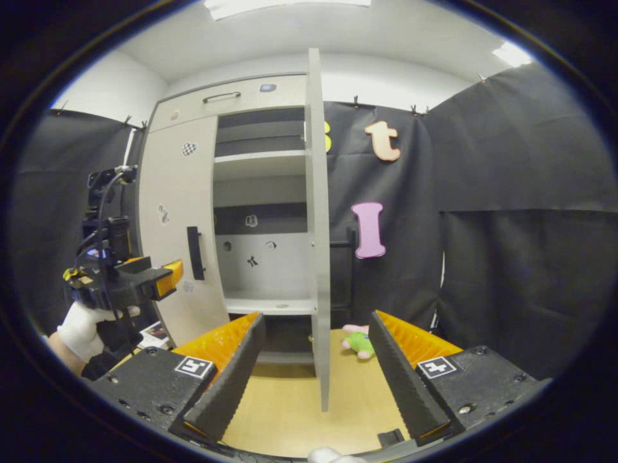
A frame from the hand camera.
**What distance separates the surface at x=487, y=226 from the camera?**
Maybe 198 mm.

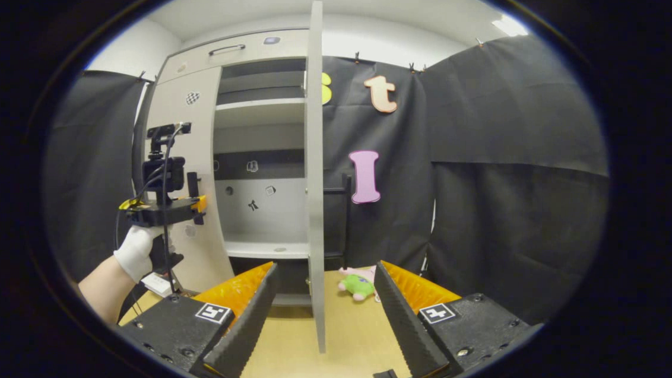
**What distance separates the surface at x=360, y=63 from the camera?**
Maybe 268 mm.

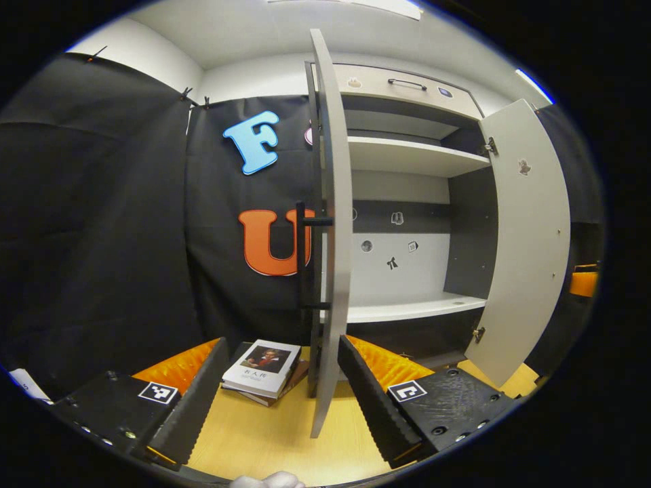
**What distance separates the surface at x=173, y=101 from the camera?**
Maybe 579 mm.

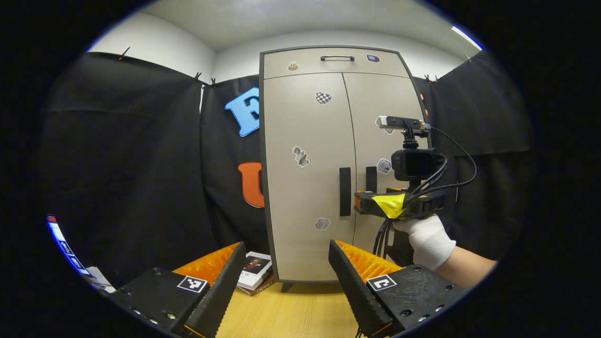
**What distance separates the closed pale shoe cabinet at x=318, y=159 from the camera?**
Maybe 447 mm.

